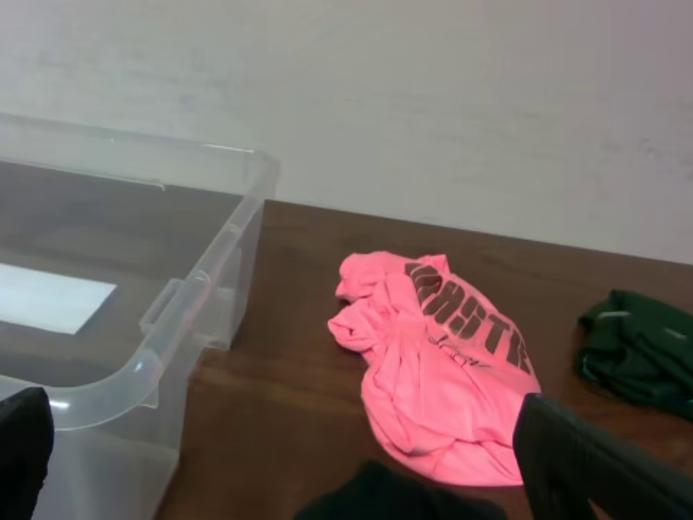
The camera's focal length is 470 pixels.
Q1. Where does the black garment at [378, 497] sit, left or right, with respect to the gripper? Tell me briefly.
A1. Right for the black garment at [378, 497].

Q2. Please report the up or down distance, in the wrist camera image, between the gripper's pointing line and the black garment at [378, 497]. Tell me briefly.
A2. Target offset 15.4 centimeters down.

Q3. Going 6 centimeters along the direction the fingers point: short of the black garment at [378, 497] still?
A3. Yes.

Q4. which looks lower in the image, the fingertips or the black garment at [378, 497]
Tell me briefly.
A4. The black garment at [378, 497] is lower in the image.

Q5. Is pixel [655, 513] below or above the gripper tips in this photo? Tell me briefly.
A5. Pixel [655, 513] appears below the gripper tips in the photo.

